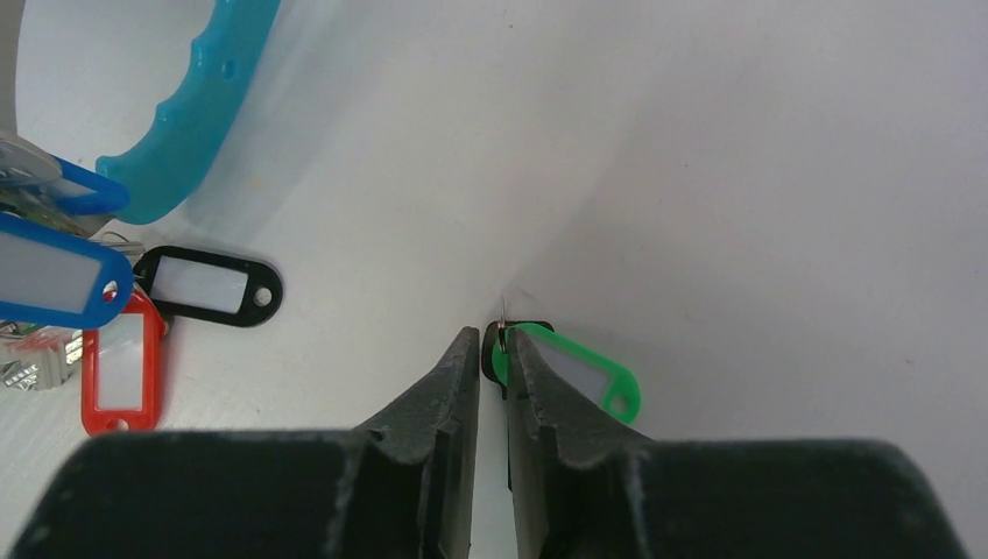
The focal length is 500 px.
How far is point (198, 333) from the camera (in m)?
0.162
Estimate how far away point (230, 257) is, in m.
0.164
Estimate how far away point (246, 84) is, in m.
0.173
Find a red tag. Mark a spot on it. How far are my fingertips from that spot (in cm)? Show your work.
Where the fingertips would meet: at (492, 337), depth ~ 14.9 cm
Red tag: at (121, 346), depth ~ 15.8 cm
Forward = object depth - fingertip depth = 15.8 - 14.9 = 0.9 cm
Right of the fingertips ~ -11.8 cm
Down from the fingertips ~ 0.4 cm
Distance = sqrt(forward**2 + right**2 + down**2) = sqrt(0.9**2 + (-11.8)**2 + 0.4**2) = 11.8 cm
